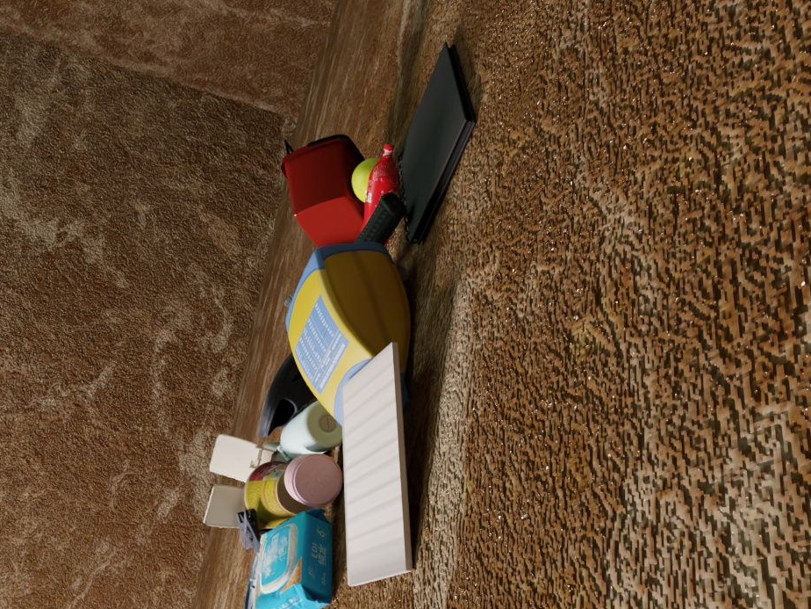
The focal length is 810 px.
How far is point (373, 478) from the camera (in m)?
0.786
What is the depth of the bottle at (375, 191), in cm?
109.6
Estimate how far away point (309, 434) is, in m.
1.109
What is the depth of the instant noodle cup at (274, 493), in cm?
117.6
